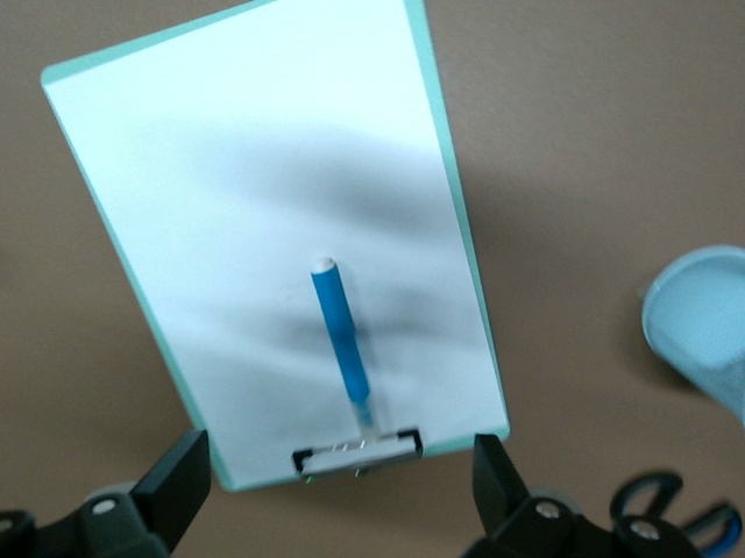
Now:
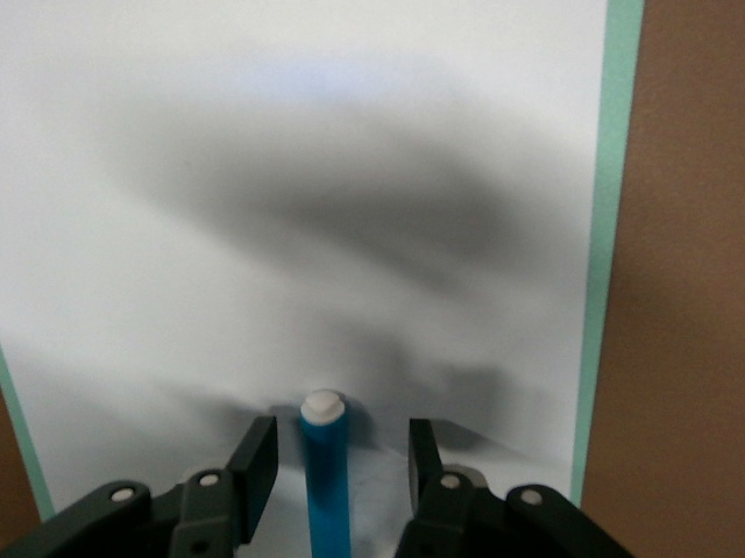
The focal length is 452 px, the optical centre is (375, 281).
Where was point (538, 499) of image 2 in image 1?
on the gripper
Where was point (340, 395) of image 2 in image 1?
[330, 259]
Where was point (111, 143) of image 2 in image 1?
[177, 147]
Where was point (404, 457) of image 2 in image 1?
[375, 288]
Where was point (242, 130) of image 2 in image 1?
[244, 123]
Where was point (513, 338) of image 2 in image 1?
[414, 201]
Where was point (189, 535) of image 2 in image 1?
on the gripper
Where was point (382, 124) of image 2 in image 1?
[313, 102]
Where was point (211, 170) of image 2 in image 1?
[232, 148]
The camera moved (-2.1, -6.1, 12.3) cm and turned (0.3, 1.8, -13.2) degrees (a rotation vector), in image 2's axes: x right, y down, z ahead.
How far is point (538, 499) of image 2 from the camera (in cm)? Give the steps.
Same point in image 1: it moves with the camera, so can't triangulate
Depth ≈ 10.5 cm
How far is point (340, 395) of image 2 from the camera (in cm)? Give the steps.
Same point in image 1: (330, 259)
Lens distortion: small
Corrected for the turn = (330, 259) rotated by (-0.3, -1.8, 13.2) degrees = (322, 250)
Parallax in y = 250 - 395 = -145 px
Pixels from centre = 250 - 281 = -31 px
Depth = (focal length · move down - pixels from centre · move ahead) / parallax = (452 · (-6.1) - (-31) · 12.3) / (-145) = (-2757.2 - (-381.3)) / (-145) = -2375.9 / (-145) = 16.4 cm
